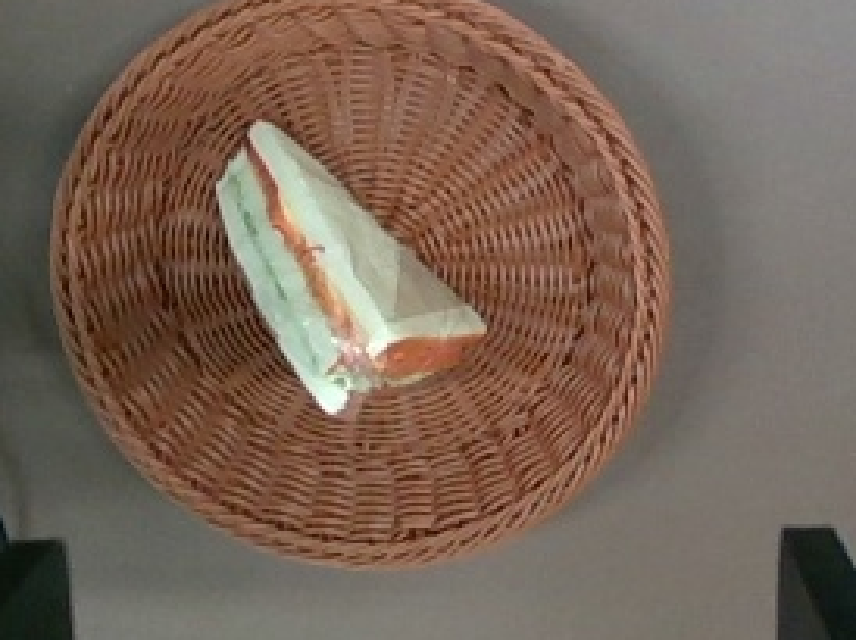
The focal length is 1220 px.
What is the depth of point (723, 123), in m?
0.609
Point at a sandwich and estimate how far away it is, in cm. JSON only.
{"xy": [342, 279], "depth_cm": 52.6}
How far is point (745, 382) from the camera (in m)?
0.637
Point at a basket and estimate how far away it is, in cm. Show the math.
Position in the image: (513, 469)
Edge pixels: (51, 271), (666, 271)
Span in the image = 666 - 51 = 615 px
Physical span: about 29.2 cm
Depth = focal length * physical span / span in the image = 1220 * 29.2 / 615 = 57.9 cm
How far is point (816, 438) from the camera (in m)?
0.643
